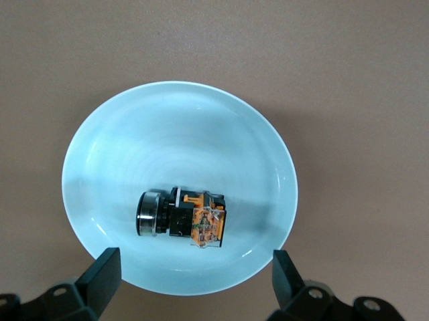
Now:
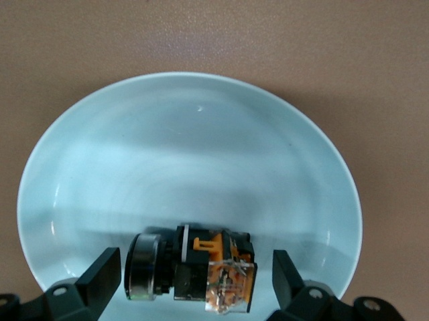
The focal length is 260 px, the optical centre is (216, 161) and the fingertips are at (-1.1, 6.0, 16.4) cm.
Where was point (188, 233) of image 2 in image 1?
[180, 191]
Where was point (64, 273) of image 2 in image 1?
[91, 222]
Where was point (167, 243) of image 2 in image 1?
[165, 198]
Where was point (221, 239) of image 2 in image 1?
[203, 197]
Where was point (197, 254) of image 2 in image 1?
[186, 204]
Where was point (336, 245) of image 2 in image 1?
[282, 203]
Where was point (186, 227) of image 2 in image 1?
[178, 188]
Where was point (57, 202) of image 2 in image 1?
[88, 169]
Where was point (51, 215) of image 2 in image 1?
[84, 178]
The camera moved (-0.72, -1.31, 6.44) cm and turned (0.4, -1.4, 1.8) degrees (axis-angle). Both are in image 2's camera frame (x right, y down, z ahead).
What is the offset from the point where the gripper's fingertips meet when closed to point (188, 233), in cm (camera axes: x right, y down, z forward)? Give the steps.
In image 1: (180, 191)
Lens distortion: small
With the camera's turn undone = (180, 191) rotated by (-0.4, 1.4, -1.8) degrees = (187, 194)
Parallax in y = 194 - 233 = -39 px
Pixels from centre = 194 - 161 = 33 px
Depth = (focal length * move down - pixels from centre * move ahead) / parallax = (260 * (-1.31) - 33 * 6.44) / (-39) = (-340.6 - 212.52) / (-39) = -553.12 / (-39) = 14.2 cm
Right of the camera = (x - centre x) * depth / focal length = (188 - 216) * 14.2 / 260 = -1.5 cm
Down from the camera = (y - centre y) * depth / focal length = (233 - 161) * 14.2 / 260 = 3.9 cm
From the fingertips = (right, down, depth) - fingertips = (-1.5, 3.9, 14.2) - (-1.1, 6.0, 16.4) = (-0.4, -2.1, -2.2) cm
Would the fingertips close on that exact spot? no
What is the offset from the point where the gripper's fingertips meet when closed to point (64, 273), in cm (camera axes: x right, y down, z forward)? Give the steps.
In image 1: (91, 222)
Lens distortion: small
With the camera's turn undone = (91, 222) rotated by (-0.4, 1.4, -1.8) degrees = (101, 227)
Parallax in y = 227 - 273 = -46 px
Pixels from centre = 227 - 161 = 66 px
Depth = (focal length * move down - pixels from centre * move ahead) / parallax = (260 * (-1.31) - 66 * 6.44) / (-46) = (-340.6 - 425.04) / (-46) = -765.64 / (-46) = 16.6 cm
Right of the camera = (x - centre x) * depth / focal length = (64 - 216) * 16.6 / 260 = -9.7 cm
Down from the camera = (y - centre y) * depth / focal length = (273 - 161) * 16.6 / 260 = 7.2 cm
From the fingertips = (right, down, depth) - fingertips = (-9.7, 7.2, 16.6) - (-1.1, 6.0, 16.4) = (-8.6, 1.2, 0.2) cm
Would the fingertips close on that exact spot? no
